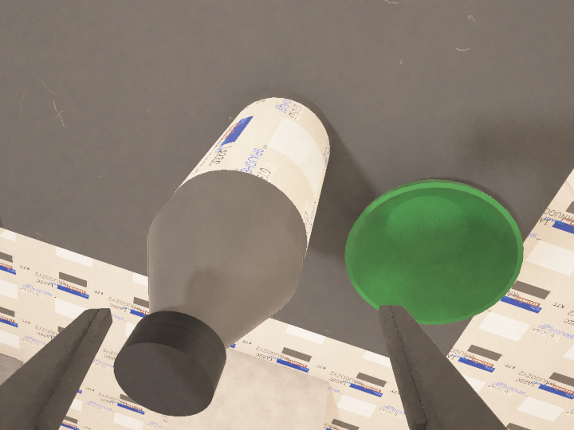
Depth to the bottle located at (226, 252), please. I'd estimate 158 mm.
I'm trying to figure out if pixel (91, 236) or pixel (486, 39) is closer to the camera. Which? Pixel (486, 39) is nearer.
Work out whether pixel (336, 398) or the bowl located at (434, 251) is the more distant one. Pixel (336, 398) is more distant.
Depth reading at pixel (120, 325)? 1663 mm or so.
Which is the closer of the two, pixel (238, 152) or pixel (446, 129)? Pixel (238, 152) sits closer.
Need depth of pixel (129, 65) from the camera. It's 295 mm away.
